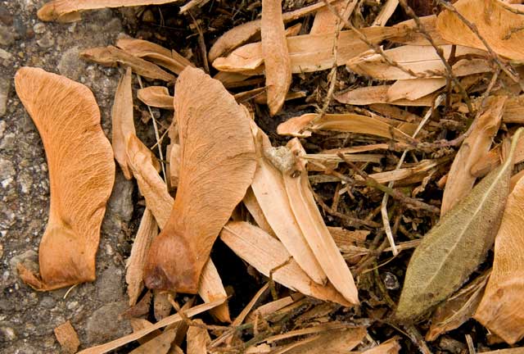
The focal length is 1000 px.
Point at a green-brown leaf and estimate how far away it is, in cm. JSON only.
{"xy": [455, 244], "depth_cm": 16.4}
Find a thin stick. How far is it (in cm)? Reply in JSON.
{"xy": [392, 183], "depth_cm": 17.3}
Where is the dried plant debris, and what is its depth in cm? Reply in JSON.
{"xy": [201, 180], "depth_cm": 16.9}
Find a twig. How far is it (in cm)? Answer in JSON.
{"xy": [155, 135], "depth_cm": 18.2}
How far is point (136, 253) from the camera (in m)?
0.176
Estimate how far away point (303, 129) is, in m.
0.173
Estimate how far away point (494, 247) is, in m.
0.163
